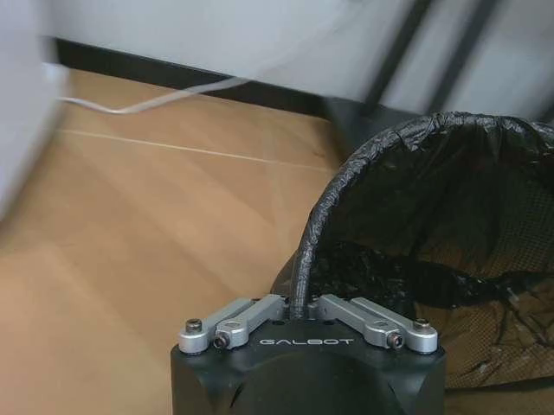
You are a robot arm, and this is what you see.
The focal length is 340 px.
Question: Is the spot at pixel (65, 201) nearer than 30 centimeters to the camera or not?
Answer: No.

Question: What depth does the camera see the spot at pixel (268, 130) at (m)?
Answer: The z-distance from the camera to the spot at pixel (268, 130) is 0.822 meters.

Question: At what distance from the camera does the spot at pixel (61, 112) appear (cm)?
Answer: The distance from the camera to the spot at pixel (61, 112) is 63.9 centimeters.

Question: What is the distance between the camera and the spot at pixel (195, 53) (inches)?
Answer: The range from the camera to the spot at pixel (195, 53) is 30.3 inches.

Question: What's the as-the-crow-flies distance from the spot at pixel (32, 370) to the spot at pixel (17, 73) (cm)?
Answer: A straight line from the spot at pixel (32, 370) to the spot at pixel (17, 73) would be 34.7 centimeters long.

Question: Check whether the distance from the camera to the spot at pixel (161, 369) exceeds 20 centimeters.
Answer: Yes.

